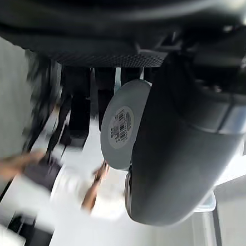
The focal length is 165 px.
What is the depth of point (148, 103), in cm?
5.8
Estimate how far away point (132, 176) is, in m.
0.07
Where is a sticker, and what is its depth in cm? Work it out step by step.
Position in the image: (121, 126)
Endpoints: (116, 148), (125, 107)
Apparent size = √((125 - 116)² + (148 - 107)²) = 42 px
Physical size ≈ 2.7 cm
Depth = focal length × physical size / apparent size = 165 × 2.7 / 42 = 10.6 cm
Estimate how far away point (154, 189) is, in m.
0.06
